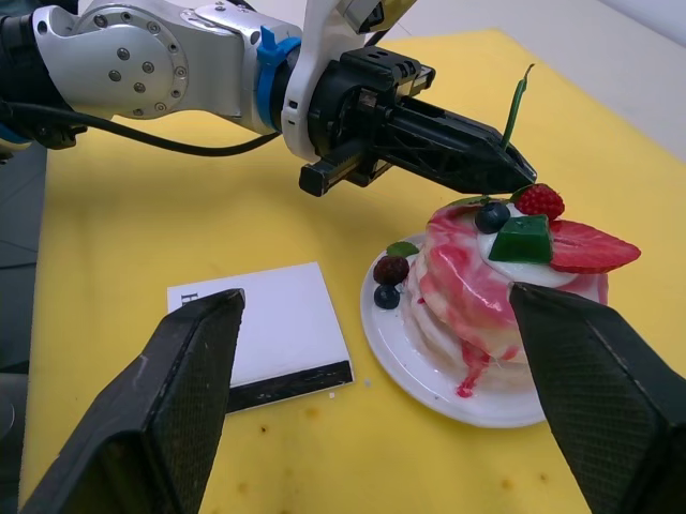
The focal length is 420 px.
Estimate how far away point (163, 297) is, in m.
0.23
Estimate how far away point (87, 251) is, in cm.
24.4
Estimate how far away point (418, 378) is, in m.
0.20
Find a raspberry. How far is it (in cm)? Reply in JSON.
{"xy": [539, 198], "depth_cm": 17.4}
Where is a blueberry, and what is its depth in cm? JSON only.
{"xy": [494, 214], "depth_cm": 17.3}
